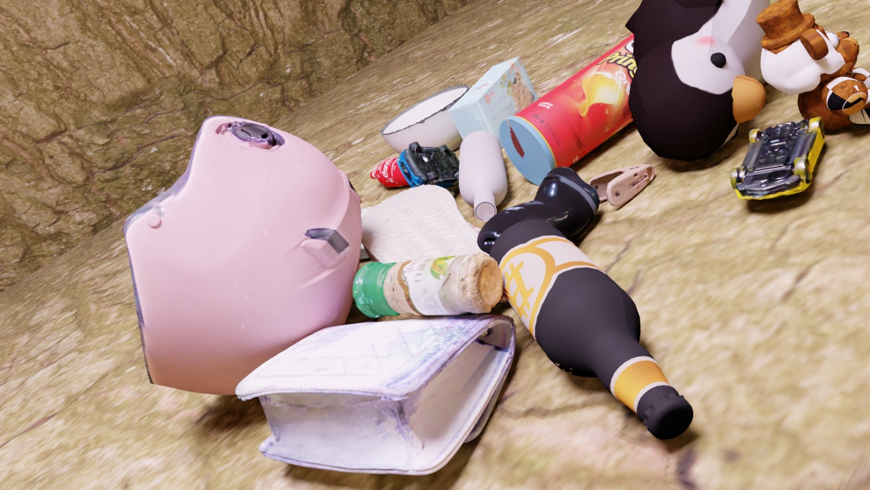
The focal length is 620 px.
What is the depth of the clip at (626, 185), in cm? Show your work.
Edge pixels: (599, 199), (652, 167)
True size ≈ 5.4 cm
Size in the image = √((652 − 599)² + (199 − 167)²) = 62 px
Distance = focal length × true size / size in the image = 620 × 5.4 / 62 = 54.0 cm
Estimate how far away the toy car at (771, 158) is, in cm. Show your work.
Edge pixels: (732, 169), (814, 169)
True size ≈ 5.9 cm
Size in the image = 814 − 732 = 82 px
Distance = focal length × true size / size in the image = 620 × 5.9 / 82 = 44.6 cm
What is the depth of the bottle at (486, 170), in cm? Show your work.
Edge pixels: (484, 130), (484, 222)
True size ≈ 10.1 cm
Size in the image = 222 − 130 = 92 px
Distance = focal length × true size / size in the image = 620 × 10.1 / 92 = 68.1 cm
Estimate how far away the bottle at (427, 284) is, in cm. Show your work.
Edge pixels: (352, 293), (501, 280)
True size ≈ 10.3 cm
Size in the image = √((501 − 352)² + (293 − 280)²) = 150 px
Distance = focal length × true size / size in the image = 620 × 10.3 / 150 = 42.6 cm
